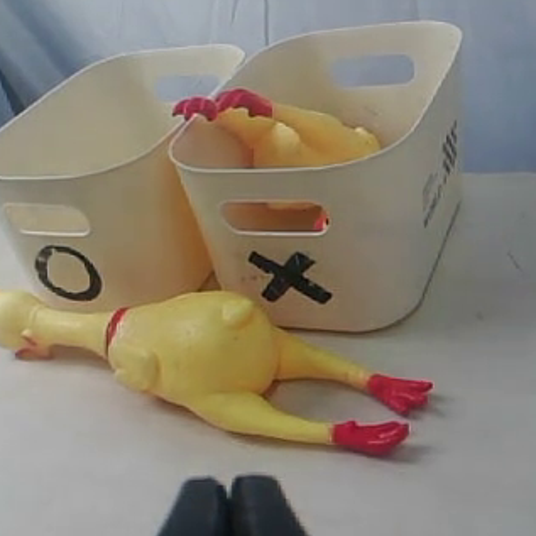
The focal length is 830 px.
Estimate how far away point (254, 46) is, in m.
0.932
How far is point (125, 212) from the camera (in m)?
0.609
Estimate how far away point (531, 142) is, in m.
0.865
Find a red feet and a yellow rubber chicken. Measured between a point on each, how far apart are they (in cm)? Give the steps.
Red feet: at (379, 438), depth ~ 49.8 cm
Yellow rubber chicken: at (207, 350), depth ~ 54.0 cm
Offset across the image ~ 11.6 cm
Depth offset = 54.0 - 49.8 = 4.2 cm
Straight-line distance = sqrt(offset across the image**2 + depth offset**2) = sqrt(11.6**2 + 4.2**2) = 12.3 cm
